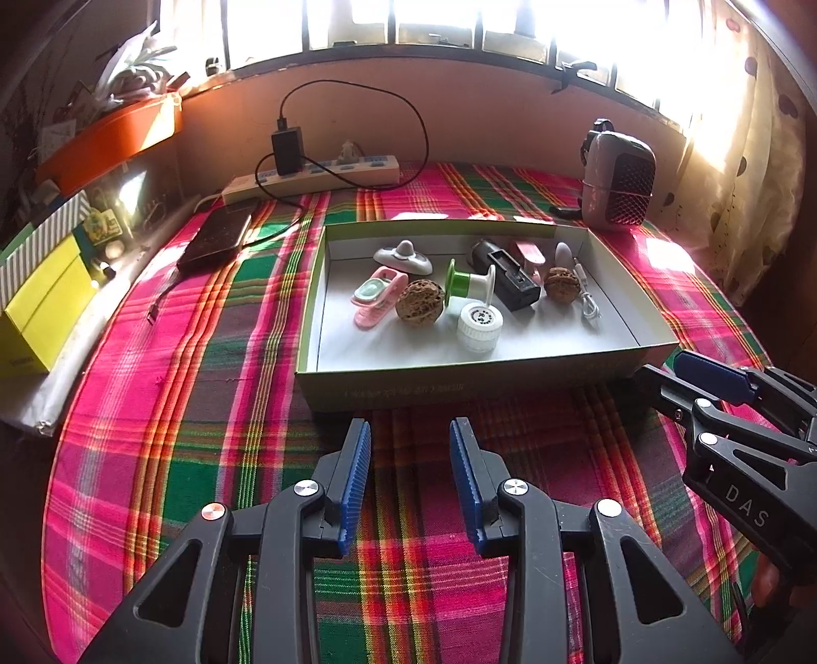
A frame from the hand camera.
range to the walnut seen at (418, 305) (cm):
19
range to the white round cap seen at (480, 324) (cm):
18
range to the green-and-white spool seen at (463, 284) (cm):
20
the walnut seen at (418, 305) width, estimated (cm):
3
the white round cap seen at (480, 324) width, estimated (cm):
3
